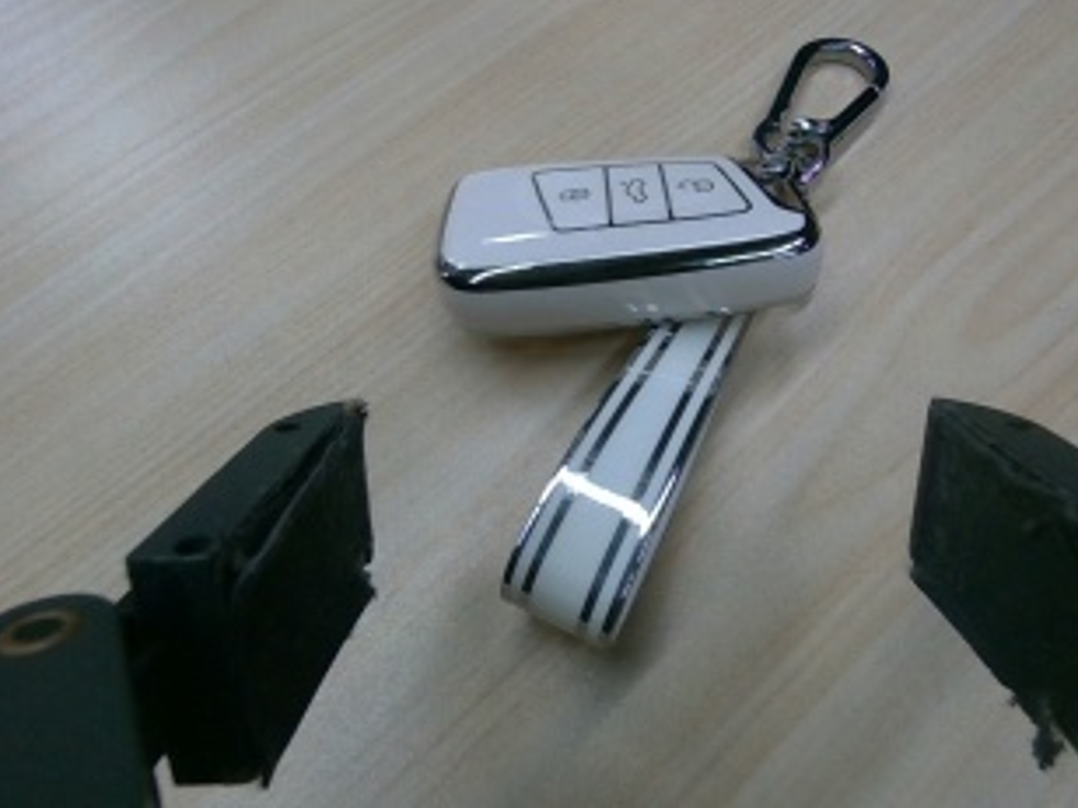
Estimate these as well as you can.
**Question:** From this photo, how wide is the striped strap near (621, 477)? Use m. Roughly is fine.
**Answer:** around 0.02 m

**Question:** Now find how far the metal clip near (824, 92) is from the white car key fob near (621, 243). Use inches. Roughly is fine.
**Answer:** around 3 in

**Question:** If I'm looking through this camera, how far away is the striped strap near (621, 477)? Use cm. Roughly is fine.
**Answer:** around 11 cm

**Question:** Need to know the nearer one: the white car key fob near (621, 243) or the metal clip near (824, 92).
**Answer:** the white car key fob

